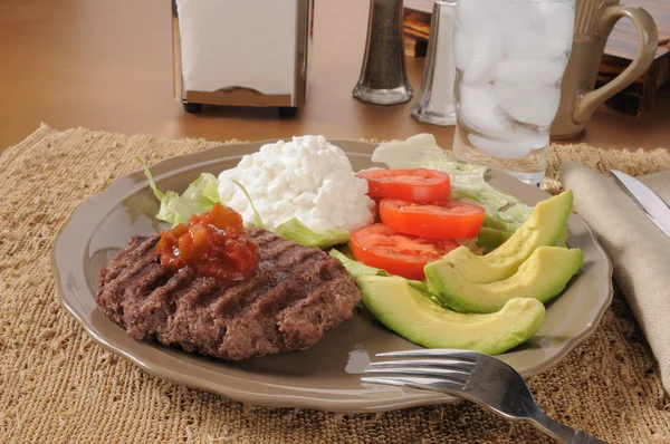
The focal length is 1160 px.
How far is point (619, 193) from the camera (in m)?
0.663
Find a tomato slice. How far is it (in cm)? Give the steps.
Location: (398, 250)
Edges: (351, 243), (457, 247)
Apparent size = sqrt((457 - 351)^2 + (247 - 243)^2) = 106 px
True size ≈ 5.4 cm
Distance from the camera = focal length * true size / apparent size = 1160 * 5.4 / 106 = 59.1 cm
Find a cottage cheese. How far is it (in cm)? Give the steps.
Location: (299, 186)
Edges: (219, 175), (373, 202)
Apparent size = sqrt((373 - 219)^2 + (202 - 175)^2) = 156 px
True size ≈ 8.4 cm
Distance from the camera = focal length * true size / apparent size = 1160 * 8.4 / 156 = 62.5 cm
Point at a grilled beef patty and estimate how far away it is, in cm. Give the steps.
Location: (228, 307)
Edges: (96, 298), (357, 300)
Apparent size = sqrt((357 - 96)^2 + (300 - 298)^2) = 261 px
True size ≈ 11.6 cm
Distance from the camera = focal length * true size / apparent size = 1160 * 11.6 / 261 = 51.6 cm
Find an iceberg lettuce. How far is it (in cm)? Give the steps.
Location: (460, 180)
Edges: (383, 143), (525, 220)
Apparent size = sqrt((525 - 383)^2 + (220 - 143)^2) = 162 px
True size ≈ 9.4 cm
Distance from the camera = focal length * true size / apparent size = 1160 * 9.4 / 162 = 67.3 cm
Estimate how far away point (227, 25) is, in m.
0.781
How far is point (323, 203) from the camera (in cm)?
61.3
